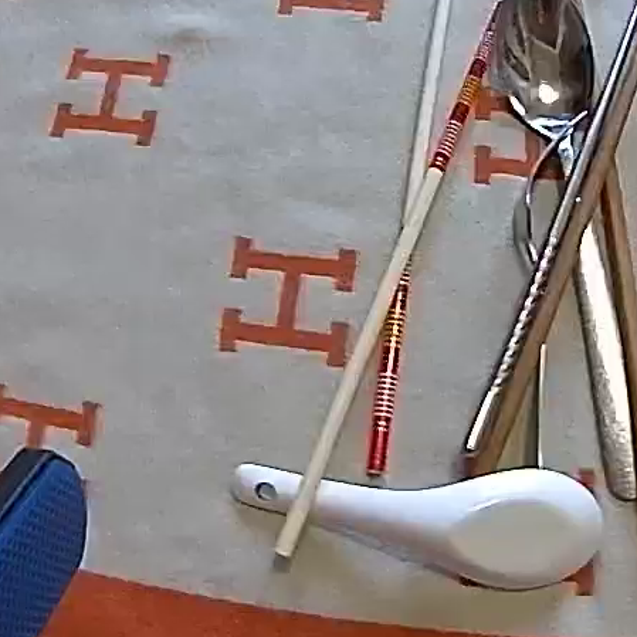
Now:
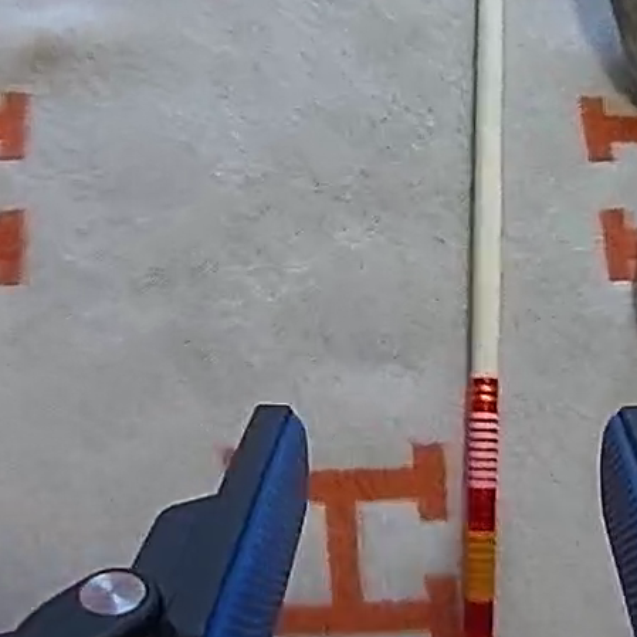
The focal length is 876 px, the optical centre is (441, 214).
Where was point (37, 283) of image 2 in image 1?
[157, 146]
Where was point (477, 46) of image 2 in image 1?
[421, 54]
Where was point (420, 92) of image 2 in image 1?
[382, 75]
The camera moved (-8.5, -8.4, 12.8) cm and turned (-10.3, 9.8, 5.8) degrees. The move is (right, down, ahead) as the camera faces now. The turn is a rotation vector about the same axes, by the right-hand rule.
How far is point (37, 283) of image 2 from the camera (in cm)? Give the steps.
Same point in image 1: (157, 146)
Lens distortion: too large to triangulate
Depth ~ 17.1 cm
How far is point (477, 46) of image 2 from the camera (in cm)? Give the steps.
Same point in image 1: (421, 54)
Lens distortion: small
Without the rotation = (421, 54) rotated by (10.3, -9.8, -5.8) degrees = (238, -111)
Shift in x = 238 - 477 = -239 px
Pixels from centre = 238 - 441 = -203 px
Depth = (focal length * move right - pixels from centre * move ahead) / shift = (876 * (-8.5) - (-203) * 12.8) / (-239) = (-7446 - (-2598.4)) / (-239) = -4847.6 / (-239) = 20.3 cm
